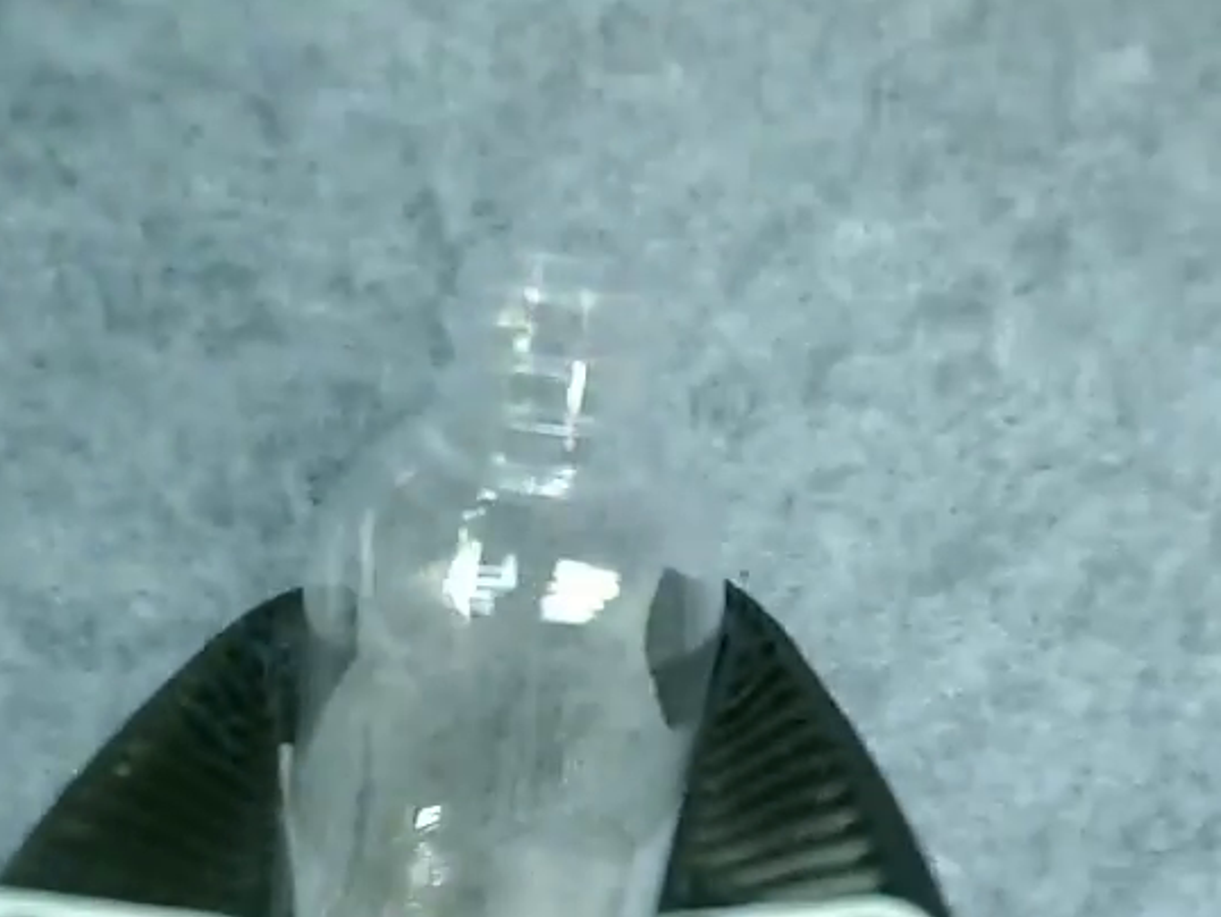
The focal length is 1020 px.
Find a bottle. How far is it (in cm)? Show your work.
Pixel: (511, 632)
Endpoints: (304, 597), (718, 629)
Size in the image = √((718 - 304)² + (629 - 597)²) = 415 px
Actual size ≈ 4.7 cm
Distance = focal length · actual size / size in the image = 1020 · 4.7 / 415 = 11.6 cm
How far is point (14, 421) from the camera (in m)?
0.121
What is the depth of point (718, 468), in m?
0.125
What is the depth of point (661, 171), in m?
0.115
